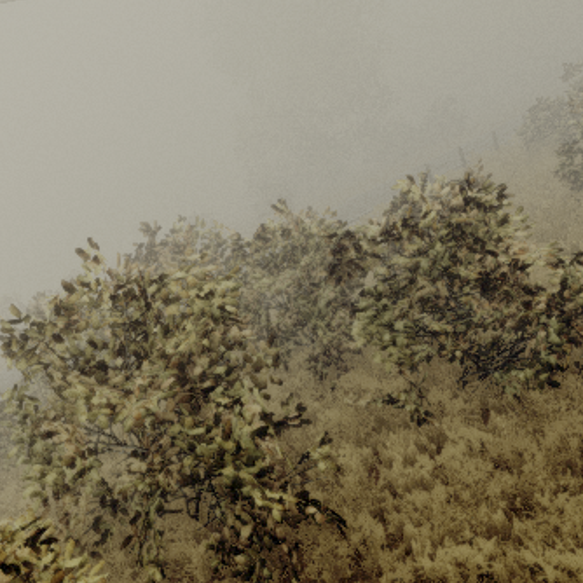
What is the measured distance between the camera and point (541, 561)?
14.2 ft

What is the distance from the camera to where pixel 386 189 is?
113ft

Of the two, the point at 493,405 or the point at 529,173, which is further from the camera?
the point at 529,173

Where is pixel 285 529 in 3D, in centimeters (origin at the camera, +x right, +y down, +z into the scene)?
(-8, 273, 616)

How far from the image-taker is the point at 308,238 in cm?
1098

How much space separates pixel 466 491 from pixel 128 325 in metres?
3.63

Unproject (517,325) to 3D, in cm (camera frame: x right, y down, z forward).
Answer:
(249, 46, 699)

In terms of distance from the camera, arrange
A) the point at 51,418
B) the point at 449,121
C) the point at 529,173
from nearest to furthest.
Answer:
the point at 51,418
the point at 529,173
the point at 449,121

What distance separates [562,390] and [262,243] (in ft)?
19.1

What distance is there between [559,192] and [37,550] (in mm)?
16964

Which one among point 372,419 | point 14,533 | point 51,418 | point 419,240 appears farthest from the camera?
point 372,419

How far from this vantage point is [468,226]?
7.19 metres

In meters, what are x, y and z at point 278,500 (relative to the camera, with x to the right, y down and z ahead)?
(-0.13, 1.94, 5.02)

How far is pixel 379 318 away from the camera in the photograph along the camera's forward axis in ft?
23.3

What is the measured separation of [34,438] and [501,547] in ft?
15.8

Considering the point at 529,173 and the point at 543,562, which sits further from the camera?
the point at 529,173

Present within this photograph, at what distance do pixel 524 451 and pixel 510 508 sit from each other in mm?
604

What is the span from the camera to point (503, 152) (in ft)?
96.9

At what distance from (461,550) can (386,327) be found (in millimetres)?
3177

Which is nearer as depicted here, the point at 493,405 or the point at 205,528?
the point at 205,528
